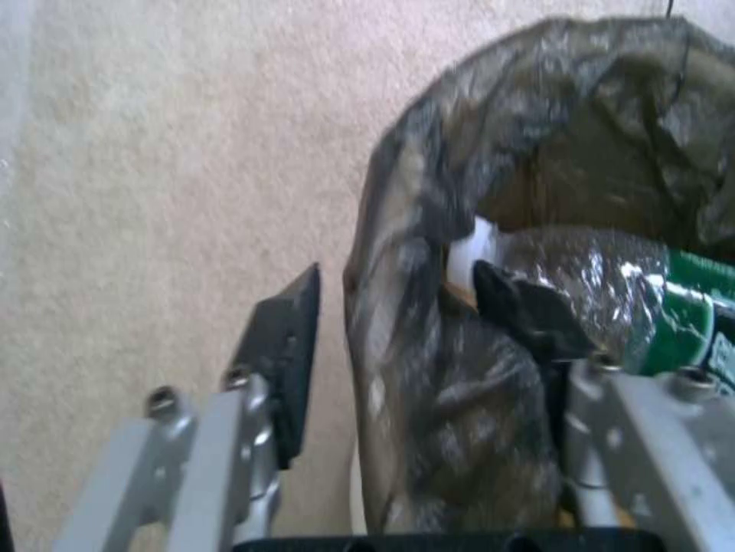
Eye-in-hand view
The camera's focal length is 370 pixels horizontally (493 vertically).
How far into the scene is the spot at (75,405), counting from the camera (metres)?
Roughly 0.332 m from the viewpoint.
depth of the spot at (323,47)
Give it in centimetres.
Looks like 48.1 cm.
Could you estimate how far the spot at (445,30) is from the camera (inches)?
I'd say 21.0 in.
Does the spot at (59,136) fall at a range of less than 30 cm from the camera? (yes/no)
No.
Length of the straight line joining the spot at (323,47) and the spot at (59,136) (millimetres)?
Looks like 304 mm.
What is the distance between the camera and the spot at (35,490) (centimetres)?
I'd say 31.7 cm.
